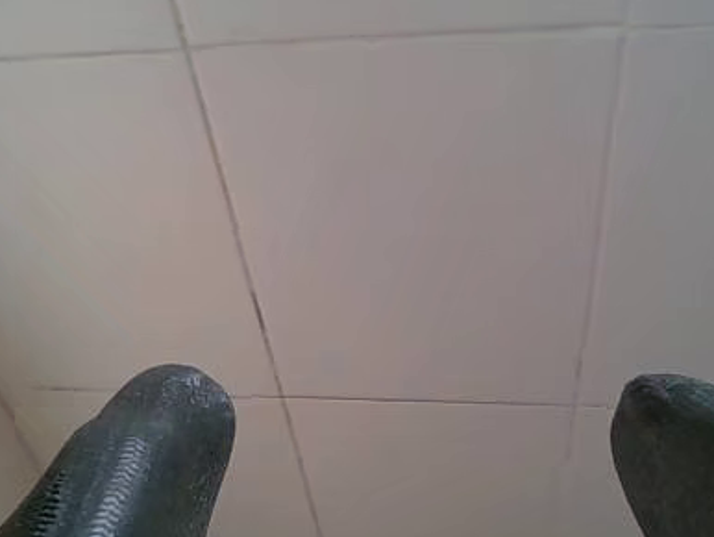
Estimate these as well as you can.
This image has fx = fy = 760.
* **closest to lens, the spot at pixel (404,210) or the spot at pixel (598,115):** The spot at pixel (598,115).
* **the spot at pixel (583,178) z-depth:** 359 millimetres.
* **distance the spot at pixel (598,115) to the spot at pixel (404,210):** 105 millimetres.
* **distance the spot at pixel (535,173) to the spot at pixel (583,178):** 23 millimetres.
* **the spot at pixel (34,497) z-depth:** 67 millimetres.
